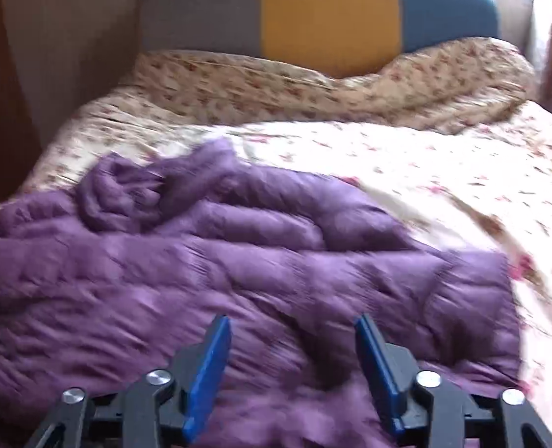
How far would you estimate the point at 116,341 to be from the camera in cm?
13.4

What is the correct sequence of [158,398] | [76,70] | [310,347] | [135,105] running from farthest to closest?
[76,70] > [135,105] > [310,347] > [158,398]

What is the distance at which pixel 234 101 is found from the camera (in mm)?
751

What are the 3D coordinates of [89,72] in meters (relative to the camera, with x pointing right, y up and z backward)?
(-0.824, 0.686, -1.023)

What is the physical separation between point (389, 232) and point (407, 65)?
696mm

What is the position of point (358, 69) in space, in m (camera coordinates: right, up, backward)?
(0.213, 0.416, -0.708)

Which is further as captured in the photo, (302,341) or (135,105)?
(135,105)

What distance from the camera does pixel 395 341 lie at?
14.8 centimetres

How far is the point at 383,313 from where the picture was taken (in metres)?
0.155

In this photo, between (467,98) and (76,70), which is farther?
(76,70)

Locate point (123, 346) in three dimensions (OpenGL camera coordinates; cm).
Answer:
(-8.0, -6.2, -13.4)

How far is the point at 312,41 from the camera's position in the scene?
0.683 meters

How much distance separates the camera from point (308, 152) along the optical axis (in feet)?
1.371

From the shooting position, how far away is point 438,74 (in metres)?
0.681

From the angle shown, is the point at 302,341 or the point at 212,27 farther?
the point at 212,27

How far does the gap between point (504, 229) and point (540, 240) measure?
0.056 metres

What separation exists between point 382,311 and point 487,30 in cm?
100.9

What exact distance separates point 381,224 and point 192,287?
12.8cm

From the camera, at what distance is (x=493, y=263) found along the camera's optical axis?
15.9 cm

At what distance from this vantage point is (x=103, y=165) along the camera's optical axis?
10.68 inches

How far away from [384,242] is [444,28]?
0.845 m

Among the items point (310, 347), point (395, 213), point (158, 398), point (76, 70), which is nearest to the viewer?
point (158, 398)

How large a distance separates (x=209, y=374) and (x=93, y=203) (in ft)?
0.737
